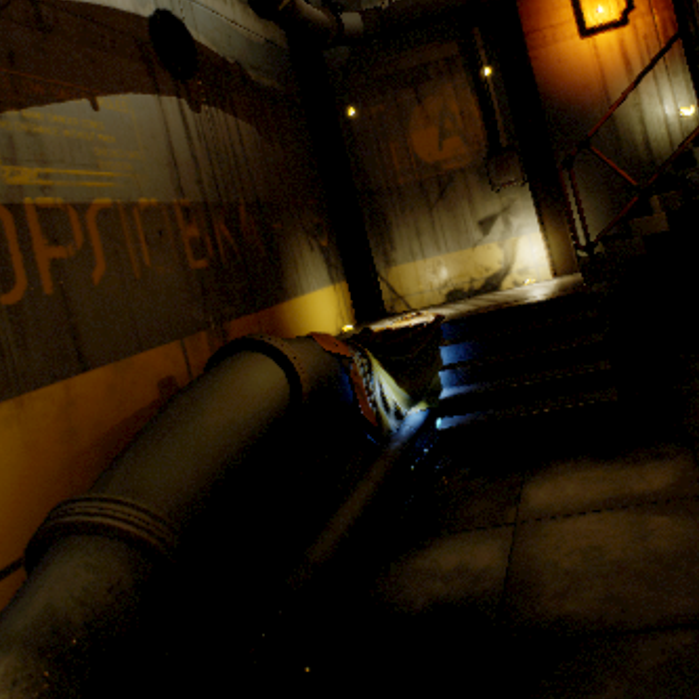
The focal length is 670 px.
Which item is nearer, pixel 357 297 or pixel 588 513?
pixel 588 513

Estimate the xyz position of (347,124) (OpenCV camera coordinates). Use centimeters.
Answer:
(-2, -393, 1124)

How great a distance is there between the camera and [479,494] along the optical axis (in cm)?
624

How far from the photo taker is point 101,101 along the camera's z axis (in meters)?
6.38

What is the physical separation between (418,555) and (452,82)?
25.9 ft

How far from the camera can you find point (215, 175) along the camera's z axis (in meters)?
8.10

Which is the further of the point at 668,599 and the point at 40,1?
the point at 40,1

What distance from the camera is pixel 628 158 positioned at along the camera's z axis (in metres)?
9.89

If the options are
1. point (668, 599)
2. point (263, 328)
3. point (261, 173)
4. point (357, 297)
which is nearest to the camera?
point (668, 599)

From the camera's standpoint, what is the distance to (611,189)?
10077 millimetres

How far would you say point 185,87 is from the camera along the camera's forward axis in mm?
7795

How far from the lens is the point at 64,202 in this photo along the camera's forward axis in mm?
5777

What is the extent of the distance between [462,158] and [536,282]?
239 centimetres

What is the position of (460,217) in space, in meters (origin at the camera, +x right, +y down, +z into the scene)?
(1.89, -2.26, 10.96)

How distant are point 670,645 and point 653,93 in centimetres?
865

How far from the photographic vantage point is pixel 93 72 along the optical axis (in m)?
6.32

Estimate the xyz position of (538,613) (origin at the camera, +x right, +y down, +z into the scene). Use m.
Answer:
(1.16, 1.54, 4.26)

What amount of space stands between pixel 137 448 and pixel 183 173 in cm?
378

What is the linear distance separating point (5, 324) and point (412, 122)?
25.1ft

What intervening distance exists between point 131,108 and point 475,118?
230 inches

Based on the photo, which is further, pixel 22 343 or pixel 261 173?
pixel 261 173

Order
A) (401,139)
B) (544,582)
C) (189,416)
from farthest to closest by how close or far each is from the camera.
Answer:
(401,139)
(189,416)
(544,582)

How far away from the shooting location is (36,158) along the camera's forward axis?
18.2 ft
